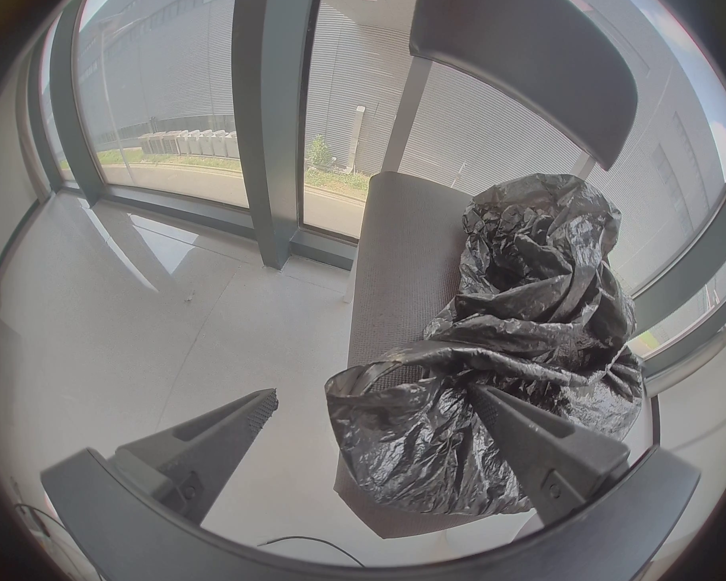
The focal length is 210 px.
The depth of the spot at (208, 293) is 54 centimeters.
For the spot at (285, 302) versus the spot at (293, 378), closer to the camera is the spot at (293, 378).
In camera coordinates, the spot at (339, 265) has a depth of 68 centimeters.
